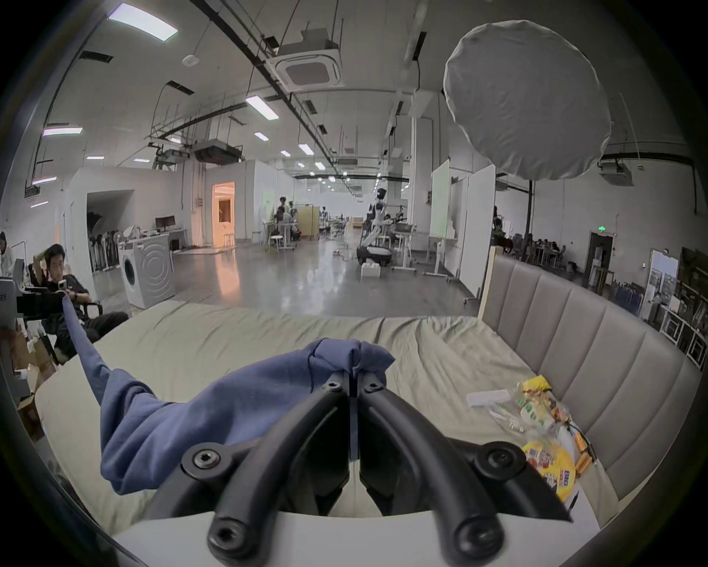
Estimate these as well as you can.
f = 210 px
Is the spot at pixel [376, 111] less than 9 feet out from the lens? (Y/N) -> N
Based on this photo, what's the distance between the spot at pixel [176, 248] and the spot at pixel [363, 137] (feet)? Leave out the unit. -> 26.1
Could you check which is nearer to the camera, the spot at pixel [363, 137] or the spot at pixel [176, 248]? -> spot at pixel [176, 248]
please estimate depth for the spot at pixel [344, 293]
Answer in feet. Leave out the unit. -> 9.0
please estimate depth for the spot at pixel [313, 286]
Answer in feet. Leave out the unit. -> 9.9
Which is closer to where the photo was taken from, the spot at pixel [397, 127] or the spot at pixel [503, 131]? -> spot at pixel [503, 131]
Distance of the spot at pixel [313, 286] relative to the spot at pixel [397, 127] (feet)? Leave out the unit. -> 20.0
